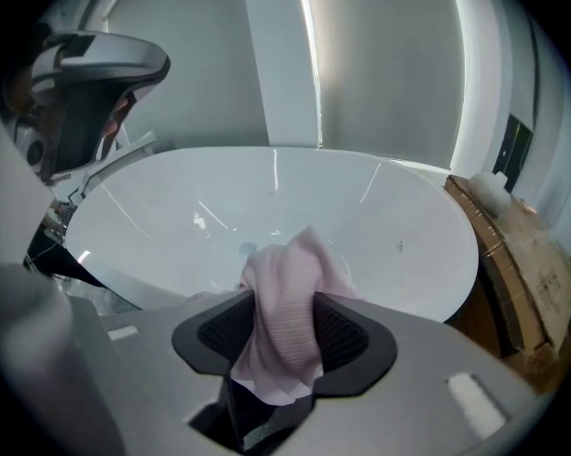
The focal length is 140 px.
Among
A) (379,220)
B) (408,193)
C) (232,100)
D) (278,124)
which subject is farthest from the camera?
(232,100)

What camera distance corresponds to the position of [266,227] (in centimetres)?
67.7

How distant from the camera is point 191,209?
0.71 metres

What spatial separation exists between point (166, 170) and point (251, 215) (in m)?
0.57

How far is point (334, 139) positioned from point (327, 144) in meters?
0.05

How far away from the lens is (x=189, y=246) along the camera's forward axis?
659 millimetres

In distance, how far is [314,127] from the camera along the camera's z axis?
0.47 m

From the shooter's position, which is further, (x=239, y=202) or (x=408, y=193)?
(x=239, y=202)

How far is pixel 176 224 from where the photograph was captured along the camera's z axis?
672 mm

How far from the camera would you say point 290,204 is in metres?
0.61

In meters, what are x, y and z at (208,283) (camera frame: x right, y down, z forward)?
(-0.369, 0.267, 0.598)

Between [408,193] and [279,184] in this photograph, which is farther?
[279,184]

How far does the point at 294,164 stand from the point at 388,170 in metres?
0.35

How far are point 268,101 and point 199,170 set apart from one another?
0.48 m

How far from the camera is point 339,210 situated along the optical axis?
520 millimetres

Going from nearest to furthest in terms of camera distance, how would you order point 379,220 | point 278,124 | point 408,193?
1. point 408,193
2. point 379,220
3. point 278,124

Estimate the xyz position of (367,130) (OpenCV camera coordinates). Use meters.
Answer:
(0.393, -0.464, 0.530)

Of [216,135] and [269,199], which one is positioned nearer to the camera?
[269,199]

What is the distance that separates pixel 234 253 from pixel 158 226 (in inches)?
19.97

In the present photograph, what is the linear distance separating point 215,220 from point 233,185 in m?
0.21

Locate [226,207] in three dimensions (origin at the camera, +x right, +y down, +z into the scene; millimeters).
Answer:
(-309, -110, 699)

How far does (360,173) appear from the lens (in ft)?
1.45

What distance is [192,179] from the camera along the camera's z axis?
65.6 centimetres
